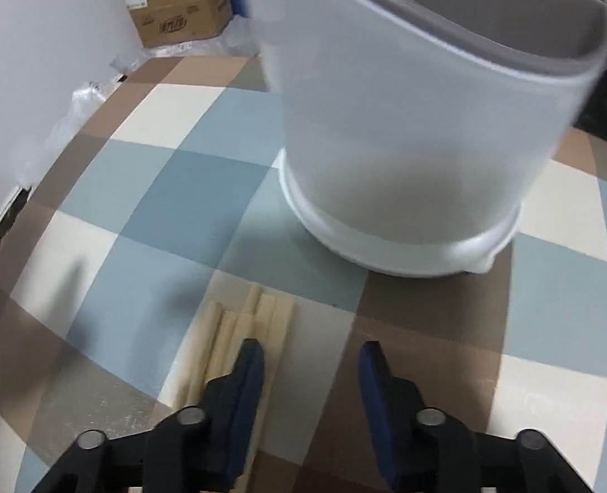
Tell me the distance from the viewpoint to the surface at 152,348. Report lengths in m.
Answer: 0.131 meters
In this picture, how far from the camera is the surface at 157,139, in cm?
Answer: 19.5 centimeters
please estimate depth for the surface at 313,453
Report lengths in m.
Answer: 0.106 meters
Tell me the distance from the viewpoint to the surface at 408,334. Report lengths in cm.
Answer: 12.5 centimeters
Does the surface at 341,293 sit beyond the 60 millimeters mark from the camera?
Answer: yes
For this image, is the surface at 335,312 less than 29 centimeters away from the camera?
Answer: yes
